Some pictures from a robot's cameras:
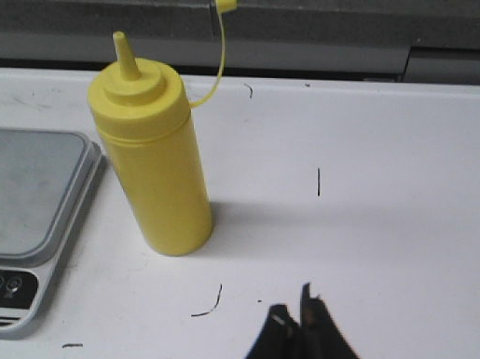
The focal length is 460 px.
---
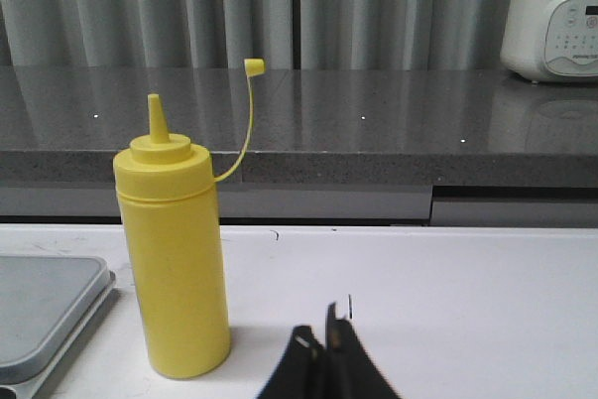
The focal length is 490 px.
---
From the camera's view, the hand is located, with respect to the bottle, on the right.
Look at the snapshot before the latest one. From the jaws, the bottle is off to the left as seen in the photo.
